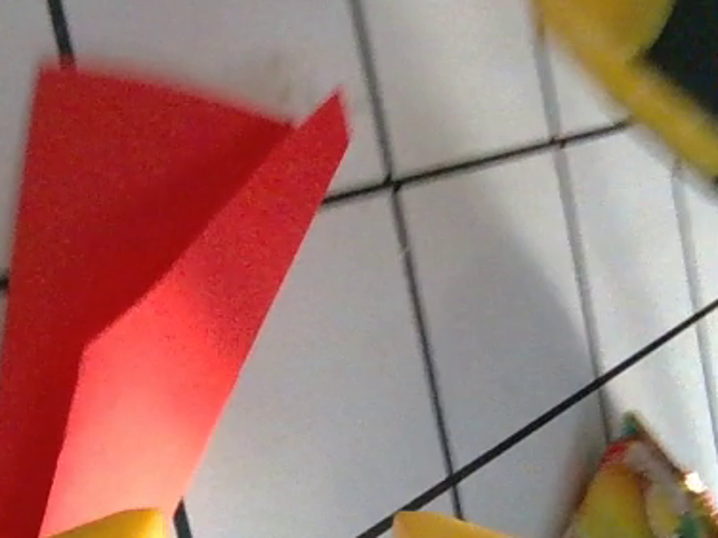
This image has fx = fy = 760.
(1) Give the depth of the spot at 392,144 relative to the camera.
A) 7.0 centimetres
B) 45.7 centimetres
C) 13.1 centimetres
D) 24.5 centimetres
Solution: D) 24.5 centimetres
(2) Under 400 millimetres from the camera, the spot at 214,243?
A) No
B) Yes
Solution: B) Yes
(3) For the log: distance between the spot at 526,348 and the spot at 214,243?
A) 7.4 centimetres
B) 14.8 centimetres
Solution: B) 14.8 centimetres
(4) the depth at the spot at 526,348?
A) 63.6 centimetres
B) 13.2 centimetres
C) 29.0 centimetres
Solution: C) 29.0 centimetres
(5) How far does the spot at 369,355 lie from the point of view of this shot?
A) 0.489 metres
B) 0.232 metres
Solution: B) 0.232 metres
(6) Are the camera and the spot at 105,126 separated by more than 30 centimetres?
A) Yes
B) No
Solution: B) No
